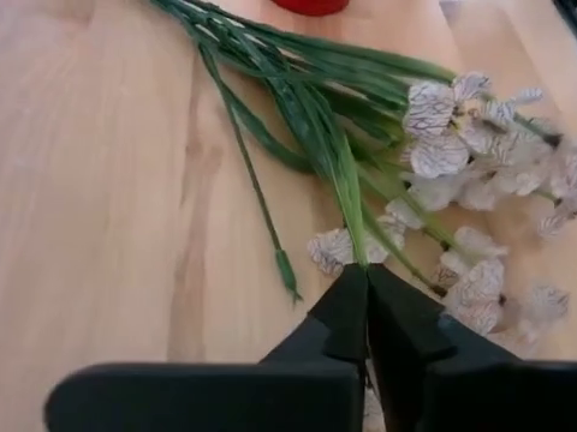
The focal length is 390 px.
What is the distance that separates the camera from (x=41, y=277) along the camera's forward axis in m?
0.126

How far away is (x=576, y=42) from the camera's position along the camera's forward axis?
23.6cm

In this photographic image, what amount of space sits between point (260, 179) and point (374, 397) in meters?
0.087

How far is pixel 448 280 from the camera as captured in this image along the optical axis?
134 mm

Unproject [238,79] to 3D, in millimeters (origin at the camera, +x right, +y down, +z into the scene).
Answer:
(-22, -61, 178)

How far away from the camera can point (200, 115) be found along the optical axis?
0.545 ft

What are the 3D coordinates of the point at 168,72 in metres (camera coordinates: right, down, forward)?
(-0.052, -0.063, 0.177)

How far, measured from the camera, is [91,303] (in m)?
0.123

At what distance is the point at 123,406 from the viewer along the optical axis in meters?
0.037

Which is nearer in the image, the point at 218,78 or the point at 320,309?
the point at 320,309

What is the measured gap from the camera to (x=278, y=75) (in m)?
0.160

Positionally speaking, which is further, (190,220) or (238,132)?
(238,132)

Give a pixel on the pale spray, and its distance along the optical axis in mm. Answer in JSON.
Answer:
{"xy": [467, 191], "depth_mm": 143}

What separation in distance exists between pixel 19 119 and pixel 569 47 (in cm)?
29.8

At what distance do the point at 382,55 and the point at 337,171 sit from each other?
0.049 metres

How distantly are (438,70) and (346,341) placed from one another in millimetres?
114

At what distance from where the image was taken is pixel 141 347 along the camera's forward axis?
11.8cm

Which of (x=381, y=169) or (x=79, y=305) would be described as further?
(x=381, y=169)
